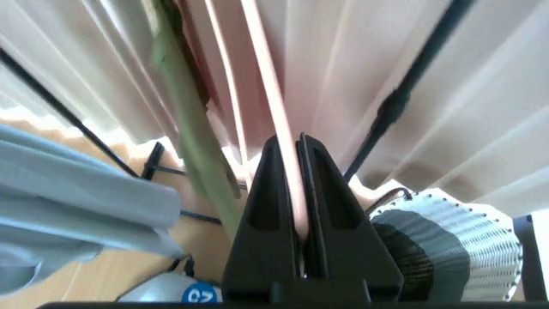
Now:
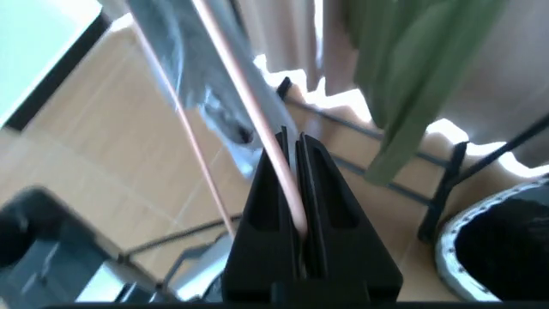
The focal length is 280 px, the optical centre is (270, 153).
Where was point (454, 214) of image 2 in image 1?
hidden
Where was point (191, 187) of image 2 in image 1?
[66, 294]
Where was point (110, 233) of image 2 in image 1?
out of view
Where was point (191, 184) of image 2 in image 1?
[66, 291]
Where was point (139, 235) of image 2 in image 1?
out of view
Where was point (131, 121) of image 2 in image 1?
out of view
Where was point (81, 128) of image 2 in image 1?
out of view
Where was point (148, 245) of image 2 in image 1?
out of view
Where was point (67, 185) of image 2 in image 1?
out of view
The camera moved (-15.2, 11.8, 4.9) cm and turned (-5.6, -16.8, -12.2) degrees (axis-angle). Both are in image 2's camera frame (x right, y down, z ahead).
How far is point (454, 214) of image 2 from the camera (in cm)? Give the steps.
Same point in image 1: hidden, so can't triangulate
Depth by eye ≈ 93.1 cm
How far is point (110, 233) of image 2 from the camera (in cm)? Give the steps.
Same point in image 1: out of view, so can't triangulate
Depth by eye ≈ 113.4 cm
